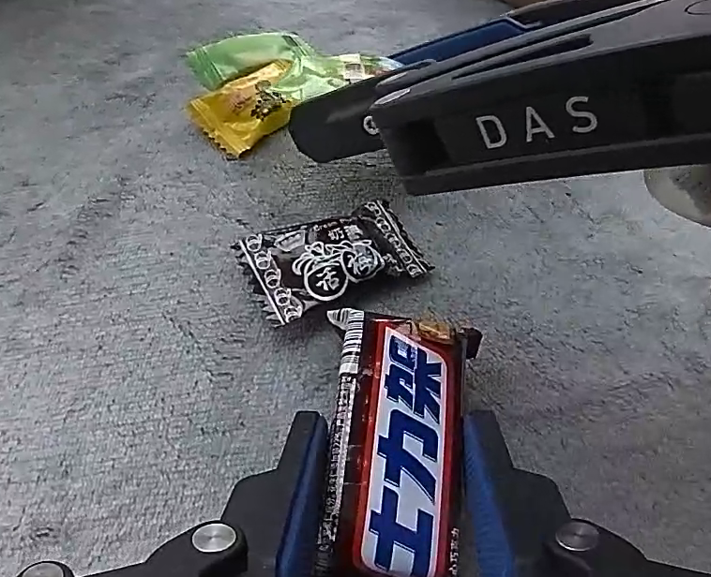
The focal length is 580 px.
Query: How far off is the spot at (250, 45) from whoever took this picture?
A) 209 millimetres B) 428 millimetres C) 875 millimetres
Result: A)
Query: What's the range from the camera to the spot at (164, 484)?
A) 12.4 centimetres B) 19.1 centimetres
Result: A)
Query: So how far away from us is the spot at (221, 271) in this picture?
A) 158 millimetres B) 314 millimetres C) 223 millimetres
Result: A)
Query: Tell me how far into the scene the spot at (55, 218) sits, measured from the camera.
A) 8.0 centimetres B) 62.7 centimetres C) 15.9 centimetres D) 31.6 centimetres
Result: C)
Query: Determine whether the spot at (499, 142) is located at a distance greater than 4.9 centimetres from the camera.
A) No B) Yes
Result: B)
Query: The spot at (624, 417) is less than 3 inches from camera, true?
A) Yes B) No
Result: B)
